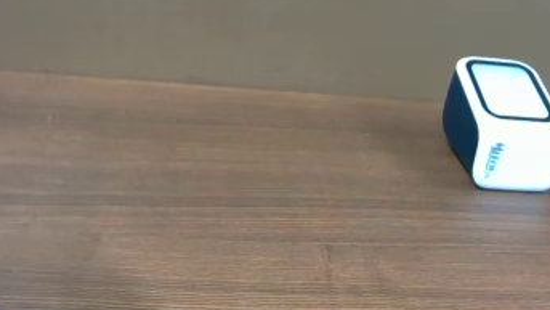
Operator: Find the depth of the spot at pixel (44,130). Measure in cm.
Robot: about 48.8 centimeters
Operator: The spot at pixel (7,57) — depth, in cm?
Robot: about 58.6 centimeters
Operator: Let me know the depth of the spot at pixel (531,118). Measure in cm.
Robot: about 46.8 centimeters
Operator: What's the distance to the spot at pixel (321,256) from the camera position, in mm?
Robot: about 377 millimeters
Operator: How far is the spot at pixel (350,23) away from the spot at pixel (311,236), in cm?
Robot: about 28.8 centimeters
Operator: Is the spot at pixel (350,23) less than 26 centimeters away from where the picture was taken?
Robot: no
